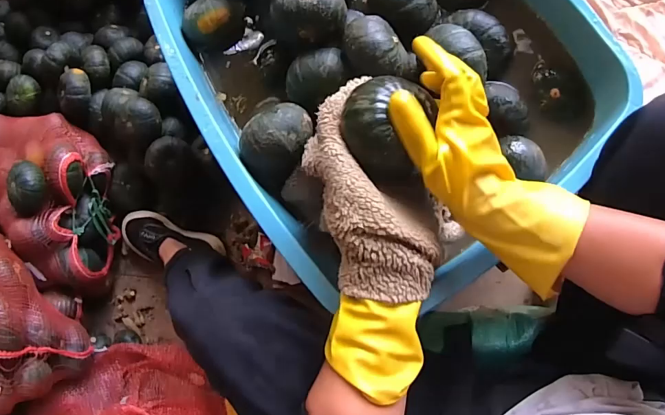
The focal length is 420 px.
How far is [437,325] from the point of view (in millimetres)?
522

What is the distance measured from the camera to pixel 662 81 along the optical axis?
2.032 ft

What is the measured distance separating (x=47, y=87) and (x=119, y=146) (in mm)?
234

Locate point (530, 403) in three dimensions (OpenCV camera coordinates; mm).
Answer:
(178, 193, 336)

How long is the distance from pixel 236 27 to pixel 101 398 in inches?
27.91

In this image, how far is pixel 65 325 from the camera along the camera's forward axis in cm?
63.1

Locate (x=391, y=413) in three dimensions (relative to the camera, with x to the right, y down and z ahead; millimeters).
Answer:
(48, 183, 337)

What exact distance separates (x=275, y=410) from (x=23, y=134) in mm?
732

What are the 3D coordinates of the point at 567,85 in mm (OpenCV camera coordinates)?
(303, -147, 467)

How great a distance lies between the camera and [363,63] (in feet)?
1.461

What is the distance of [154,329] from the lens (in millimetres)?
789

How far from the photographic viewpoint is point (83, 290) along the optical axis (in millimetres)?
711

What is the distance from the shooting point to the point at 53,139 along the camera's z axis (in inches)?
27.27

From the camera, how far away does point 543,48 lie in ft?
1.651

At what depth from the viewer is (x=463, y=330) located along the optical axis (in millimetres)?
499
